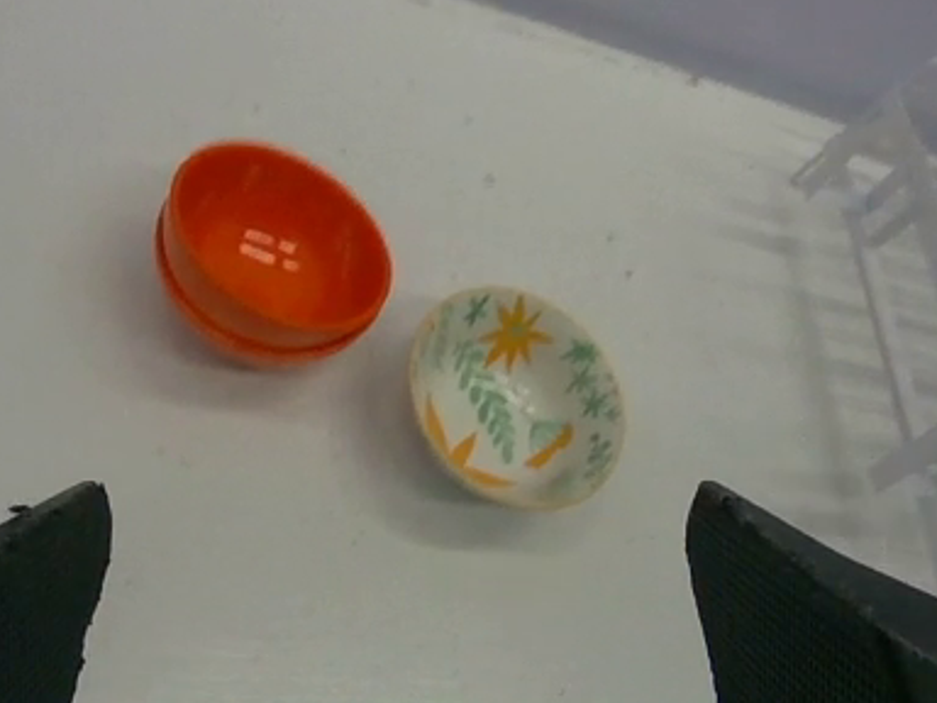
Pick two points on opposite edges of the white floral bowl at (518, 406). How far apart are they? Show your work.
Actual size ≈ 12.1 cm
Edge pixels: (430, 314), (600, 485)
Apparent size = √((600 − 430)² + (485 − 314)²) = 241 px
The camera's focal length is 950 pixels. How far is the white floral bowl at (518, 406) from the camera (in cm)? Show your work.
Distance from the camera = focal length × actual size / apparent size = 950 × 12.1 / 241 = 47.7 cm
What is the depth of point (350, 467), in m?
0.482
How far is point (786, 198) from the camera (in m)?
0.725
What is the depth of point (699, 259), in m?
0.655
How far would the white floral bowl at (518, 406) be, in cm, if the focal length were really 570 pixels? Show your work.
Distance from the camera = focal length × actual size / apparent size = 570 × 12.1 / 241 = 28.6 cm
